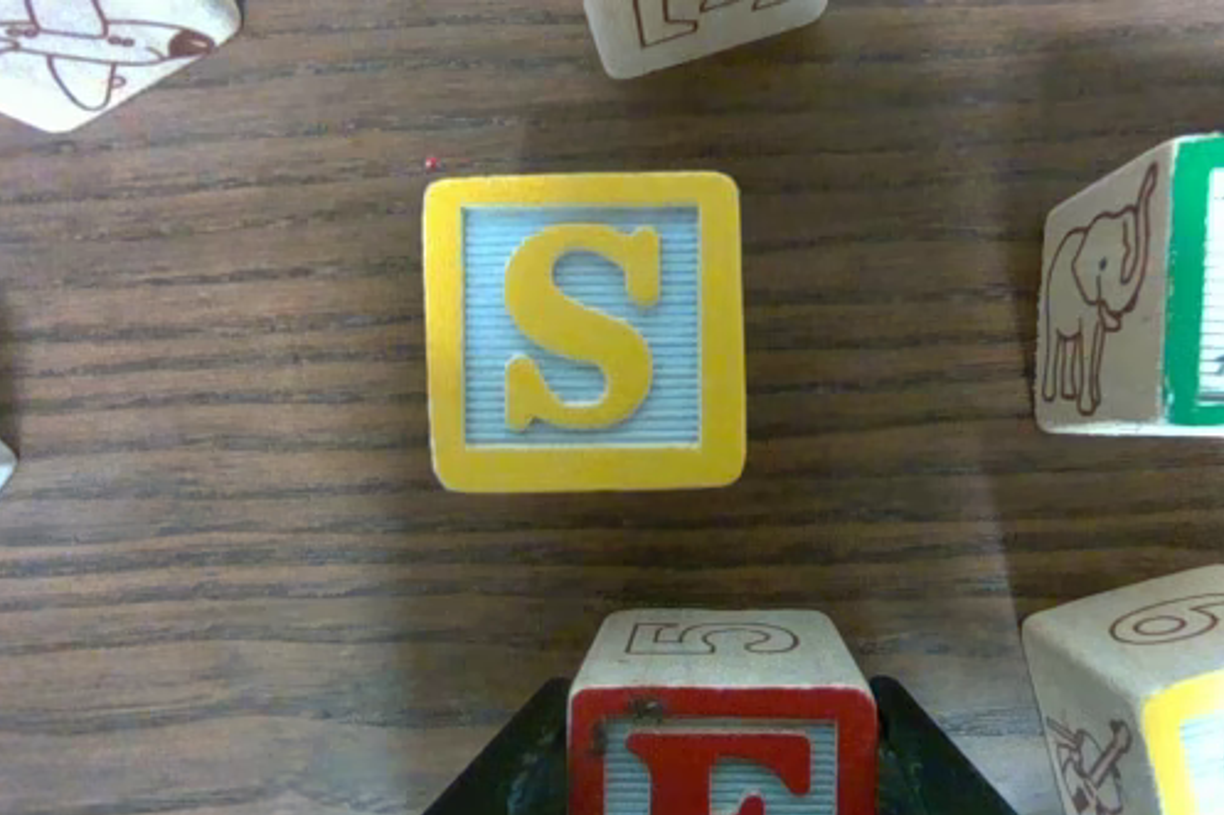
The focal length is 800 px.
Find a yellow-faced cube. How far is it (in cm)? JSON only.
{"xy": [579, 262], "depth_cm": 7.5}
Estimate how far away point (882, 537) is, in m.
0.11
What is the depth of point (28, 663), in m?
0.11
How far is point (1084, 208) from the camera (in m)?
0.09
